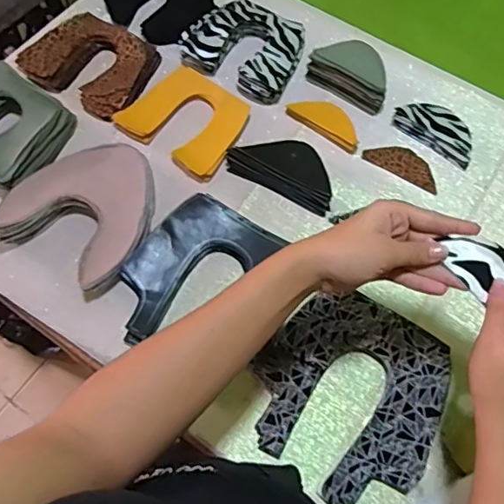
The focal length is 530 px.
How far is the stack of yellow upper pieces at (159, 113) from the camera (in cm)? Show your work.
Edge pixels: (115, 114), (212, 176)
True span: about 15.6 cm
Apparent span = sqrt((212 - 115)^2 + (176 - 114)^2) = 115 px
Distance from the camera = focal length * true span / apparent span = 530 * 15.6 / 115 = 71.9 cm
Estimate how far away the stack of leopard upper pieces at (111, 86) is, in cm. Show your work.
Edge pixels: (43, 34), (139, 96)
True span: about 16.3 cm
Apparent span = sqrt((139 - 43)^2 + (96 - 34)^2) = 114 px
Distance from the camera = focal length * true span / apparent span = 530 * 16.3 / 114 = 75.8 cm
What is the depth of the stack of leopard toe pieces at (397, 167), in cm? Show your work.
Edge pixels: (361, 153), (437, 191)
True span: about 11.4 cm
Apparent span = sqrt((437 - 361)^2 + (191 - 153)^2) = 85 px
Distance from the camera = focal length * true span / apparent span = 530 * 11.4 / 85 = 71.1 cm
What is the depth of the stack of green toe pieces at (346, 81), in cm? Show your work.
Edge pixels: (309, 55), (385, 96)
True span: about 12.1 cm
Apparent span = sqrt((385 - 309)^2 + (96 - 55)^2) = 86 px
Distance from the camera = focal length * true span / apparent span = 530 * 12.1 / 86 = 74.6 cm
